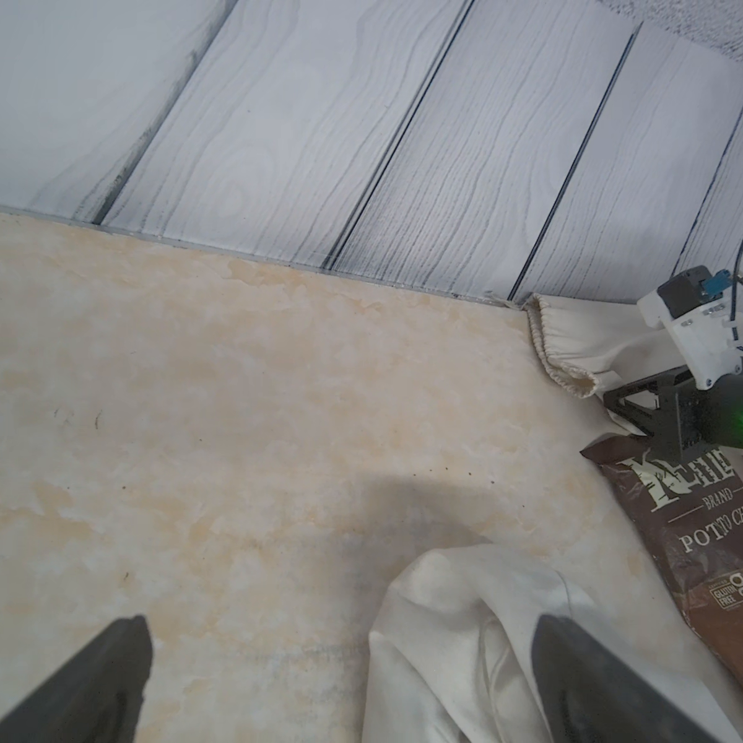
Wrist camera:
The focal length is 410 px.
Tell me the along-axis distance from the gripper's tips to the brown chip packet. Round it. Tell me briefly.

It's 18 centimetres.

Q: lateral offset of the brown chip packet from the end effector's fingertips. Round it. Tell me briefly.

Estimate: 35 centimetres to the right.

